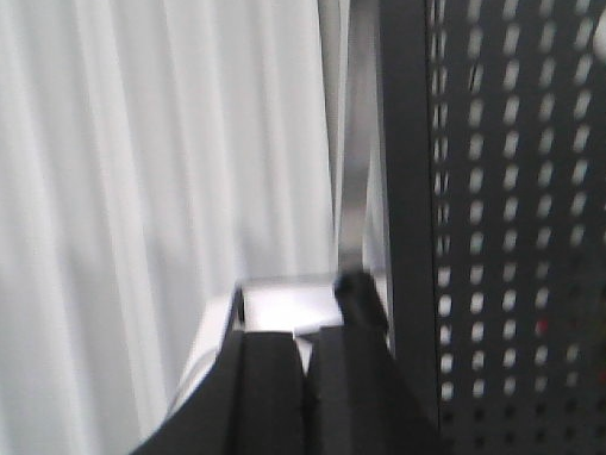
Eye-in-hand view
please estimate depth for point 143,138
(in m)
around 0.996 m
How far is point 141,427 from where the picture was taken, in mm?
around 1151 mm
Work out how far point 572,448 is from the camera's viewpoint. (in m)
around 0.314 m
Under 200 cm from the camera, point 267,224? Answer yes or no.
yes
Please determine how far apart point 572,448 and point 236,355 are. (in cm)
around 27.7 cm
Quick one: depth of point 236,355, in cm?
around 10.4 cm
